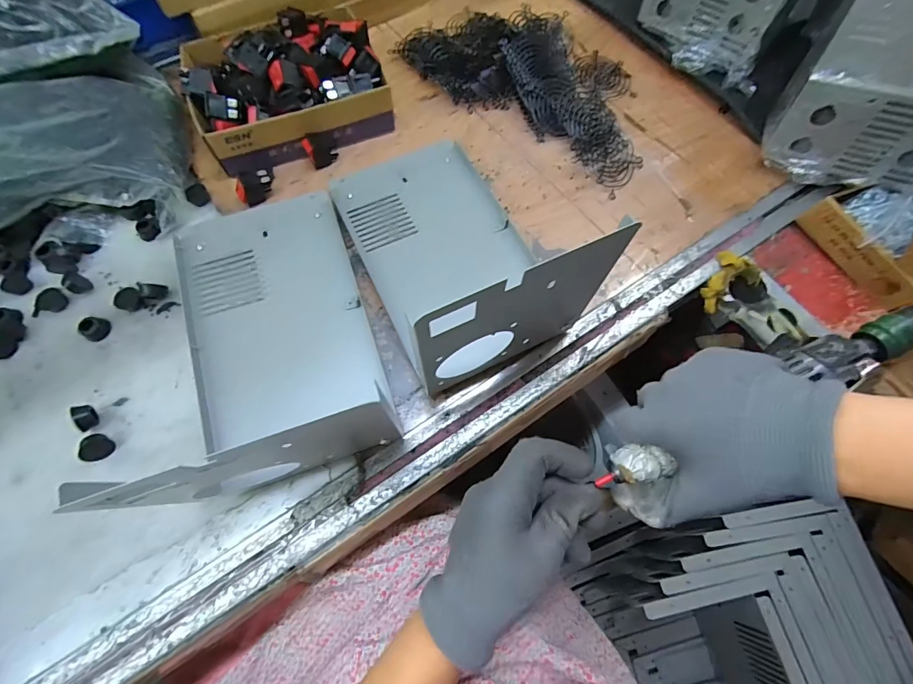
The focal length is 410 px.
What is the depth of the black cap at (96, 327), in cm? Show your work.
Opposite edges: (77, 329), (111, 329)
Physical size ~ 3.3 cm
Apparent size = 111 - 77 = 34 px
Depth = focal length * physical size / apparent size = 410 * 3.3 / 34 = 39.8 cm
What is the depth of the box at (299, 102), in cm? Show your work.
Opposite edges: (197, 125), (379, 62)
Physical size ~ 22.4 cm
Apparent size = sqrt((379 - 197)**2 + (125 - 62)**2) = 193 px
Depth = focal length * physical size / apparent size = 410 * 22.4 / 193 = 47.6 cm
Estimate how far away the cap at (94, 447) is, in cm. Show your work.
Opposite edges: (78, 447), (116, 447)
Physical size ~ 3.3 cm
Apparent size = 116 - 78 = 38 px
Depth = focal length * physical size / apparent size = 410 * 3.3 / 38 = 35.6 cm
